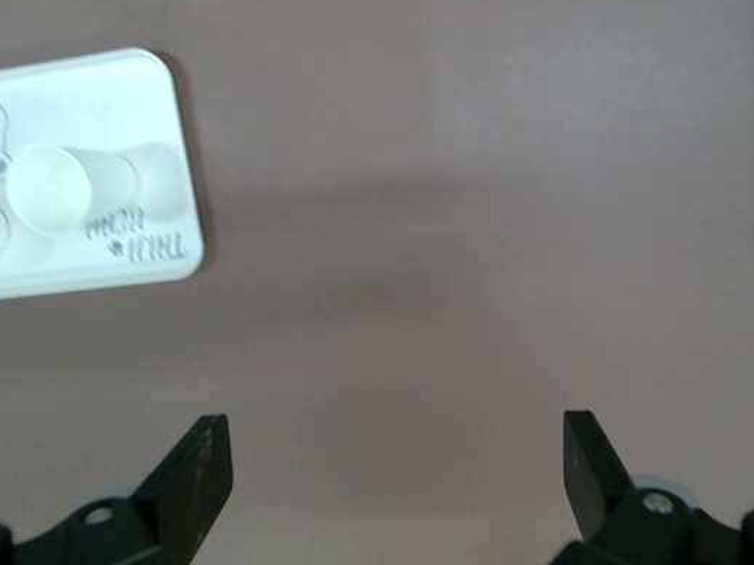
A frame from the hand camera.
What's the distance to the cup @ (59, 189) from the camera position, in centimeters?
In this image, the depth of the cup @ (59, 189) is roughly 48.8cm.
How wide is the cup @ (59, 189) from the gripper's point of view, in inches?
The estimated width of the cup @ (59, 189) is 2.7in.
